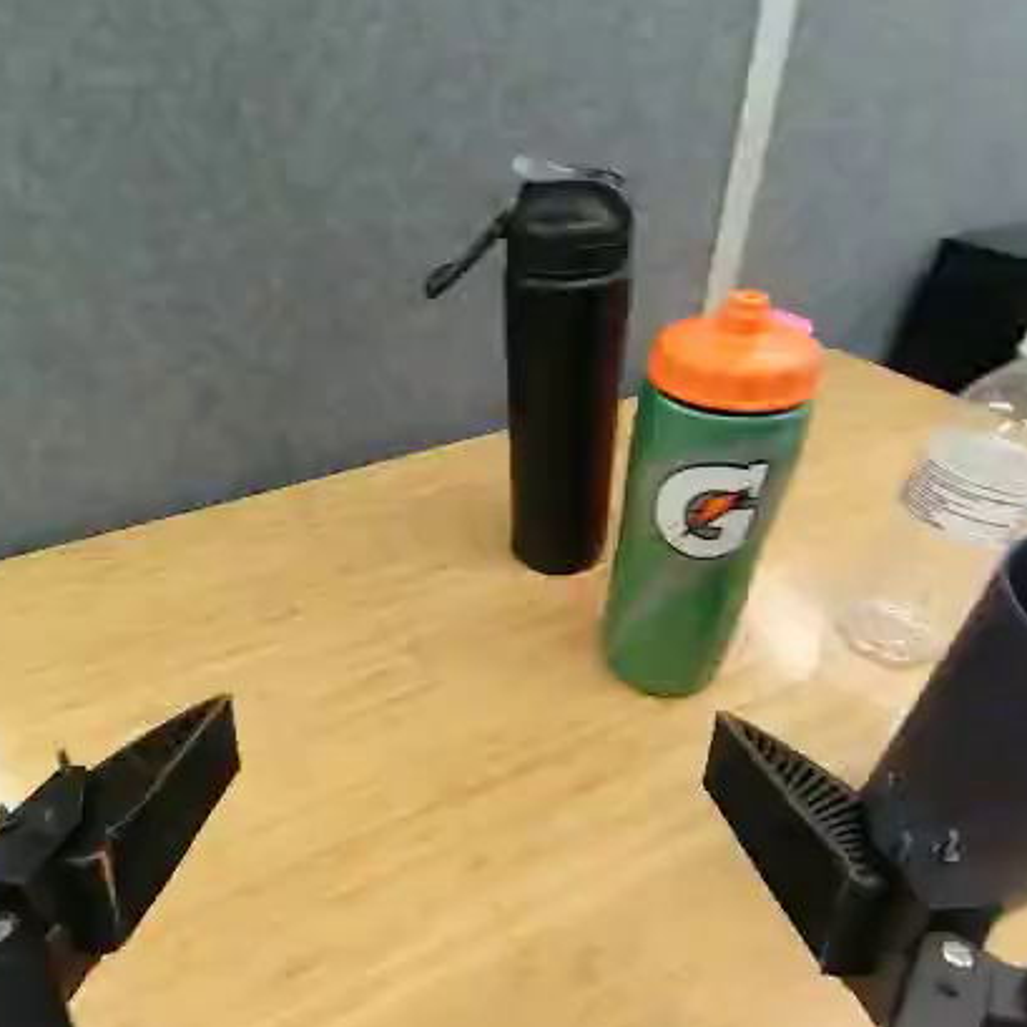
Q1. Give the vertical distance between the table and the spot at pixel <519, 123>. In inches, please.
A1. 10.2

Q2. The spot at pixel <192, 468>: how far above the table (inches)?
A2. 1.1

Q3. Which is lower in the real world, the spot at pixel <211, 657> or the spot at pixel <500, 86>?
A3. spot at pixel <211, 657>

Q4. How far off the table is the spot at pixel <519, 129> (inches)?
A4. 10.0

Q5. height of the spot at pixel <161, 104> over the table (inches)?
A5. 11.3

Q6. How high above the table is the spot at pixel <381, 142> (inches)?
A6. 10.0

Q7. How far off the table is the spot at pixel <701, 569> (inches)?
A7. 4.1

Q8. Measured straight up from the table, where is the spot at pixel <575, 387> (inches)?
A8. 5.9

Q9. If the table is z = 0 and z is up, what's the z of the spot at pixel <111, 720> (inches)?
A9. 0.0

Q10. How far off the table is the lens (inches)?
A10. 11.9

